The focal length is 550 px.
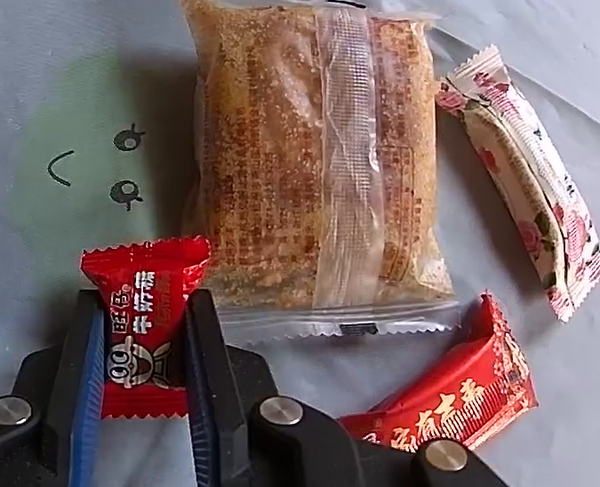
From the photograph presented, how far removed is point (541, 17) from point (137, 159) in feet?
0.543

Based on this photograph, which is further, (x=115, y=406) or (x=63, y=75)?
(x=63, y=75)

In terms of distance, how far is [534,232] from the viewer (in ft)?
0.505

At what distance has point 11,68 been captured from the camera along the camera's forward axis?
0.132 m

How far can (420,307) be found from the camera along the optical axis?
14.3 centimetres

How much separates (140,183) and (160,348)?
0.154 feet

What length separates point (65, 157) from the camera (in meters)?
0.131

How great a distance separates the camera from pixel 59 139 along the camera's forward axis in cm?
13.2

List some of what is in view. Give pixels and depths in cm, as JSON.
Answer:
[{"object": "rose-patterned bar", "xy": [523, 180], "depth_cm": 15.2}, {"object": "red packet", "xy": [448, 402], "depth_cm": 12.6}, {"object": "small red candy", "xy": [145, 323], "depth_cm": 10.9}]

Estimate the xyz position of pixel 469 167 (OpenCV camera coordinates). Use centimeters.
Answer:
(5.3, -2.1, 16.3)

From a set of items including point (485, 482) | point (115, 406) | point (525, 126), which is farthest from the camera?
point (525, 126)

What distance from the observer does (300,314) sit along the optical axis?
13.4 cm

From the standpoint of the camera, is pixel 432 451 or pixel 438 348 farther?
pixel 438 348

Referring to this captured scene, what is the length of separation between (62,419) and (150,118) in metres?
0.090

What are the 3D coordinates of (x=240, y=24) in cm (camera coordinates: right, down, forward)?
(-1.3, -5.5, 13.0)

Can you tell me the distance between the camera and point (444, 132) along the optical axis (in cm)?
16.3

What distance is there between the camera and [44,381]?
0.084 metres

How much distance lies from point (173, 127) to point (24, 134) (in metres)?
0.041
